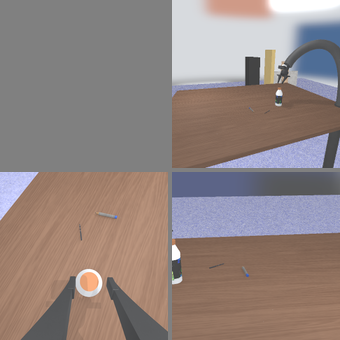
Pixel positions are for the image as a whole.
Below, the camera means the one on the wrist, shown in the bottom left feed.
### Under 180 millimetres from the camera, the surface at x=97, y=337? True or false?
false

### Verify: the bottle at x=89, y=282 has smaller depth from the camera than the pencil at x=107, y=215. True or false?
true

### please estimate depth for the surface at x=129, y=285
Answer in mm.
295 millimetres

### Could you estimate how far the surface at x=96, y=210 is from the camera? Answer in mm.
382 millimetres

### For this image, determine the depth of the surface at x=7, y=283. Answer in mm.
309 millimetres

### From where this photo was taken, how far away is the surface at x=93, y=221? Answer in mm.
367 millimetres

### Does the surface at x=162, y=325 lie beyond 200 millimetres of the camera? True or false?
true

